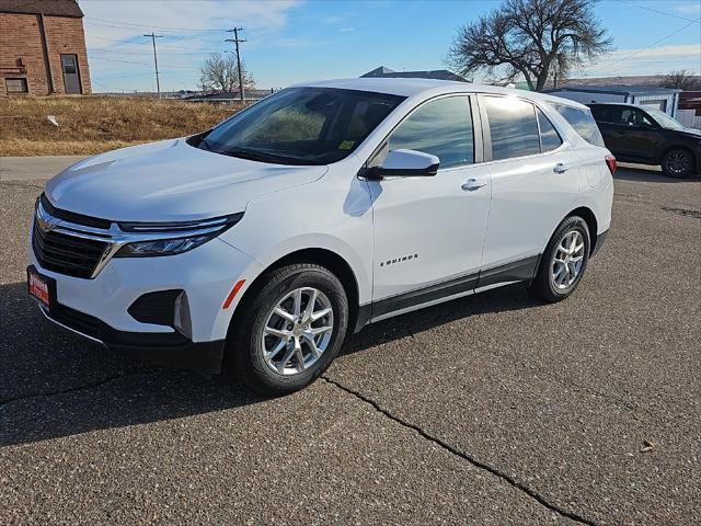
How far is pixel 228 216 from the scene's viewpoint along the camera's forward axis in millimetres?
3070

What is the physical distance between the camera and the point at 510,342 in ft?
14.6

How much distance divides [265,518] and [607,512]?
1473 mm

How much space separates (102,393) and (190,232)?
109 cm

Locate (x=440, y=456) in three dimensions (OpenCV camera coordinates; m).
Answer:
(0.44, 0.94, 3.03)

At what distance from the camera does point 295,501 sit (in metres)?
2.64

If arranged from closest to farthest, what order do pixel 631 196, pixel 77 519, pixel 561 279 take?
pixel 77 519 → pixel 561 279 → pixel 631 196

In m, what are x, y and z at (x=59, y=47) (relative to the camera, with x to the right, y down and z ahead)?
(-20.61, -15.25, 44.25)

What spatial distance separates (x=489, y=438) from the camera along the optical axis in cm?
321

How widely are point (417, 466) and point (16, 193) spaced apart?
808cm

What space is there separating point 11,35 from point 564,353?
48.2 meters

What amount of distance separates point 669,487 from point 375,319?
180 centimetres

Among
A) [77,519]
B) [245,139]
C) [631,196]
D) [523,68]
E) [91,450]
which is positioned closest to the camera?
[77,519]

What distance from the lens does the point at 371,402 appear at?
3.50 m

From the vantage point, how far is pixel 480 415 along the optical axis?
11.2 feet

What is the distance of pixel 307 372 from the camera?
3555 mm

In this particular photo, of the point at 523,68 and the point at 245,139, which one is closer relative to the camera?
the point at 245,139

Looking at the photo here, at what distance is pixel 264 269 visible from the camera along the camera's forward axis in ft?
10.4

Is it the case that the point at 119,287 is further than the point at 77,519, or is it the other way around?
the point at 119,287

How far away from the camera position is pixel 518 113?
481cm

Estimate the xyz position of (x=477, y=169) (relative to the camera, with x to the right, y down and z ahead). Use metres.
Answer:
(0.88, -0.65, 4.32)

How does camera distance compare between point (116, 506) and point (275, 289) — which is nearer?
point (116, 506)

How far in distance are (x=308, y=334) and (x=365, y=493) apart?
1026 millimetres
